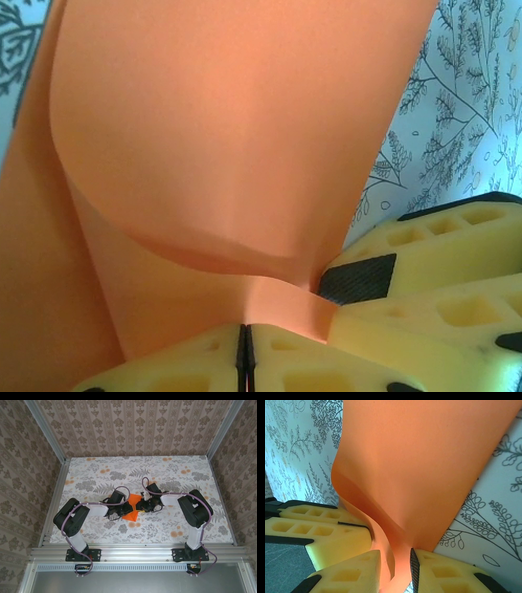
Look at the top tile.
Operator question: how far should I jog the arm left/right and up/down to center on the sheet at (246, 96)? left: 0.0 cm; up: 5.2 cm
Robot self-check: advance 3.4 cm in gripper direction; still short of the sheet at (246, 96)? nope
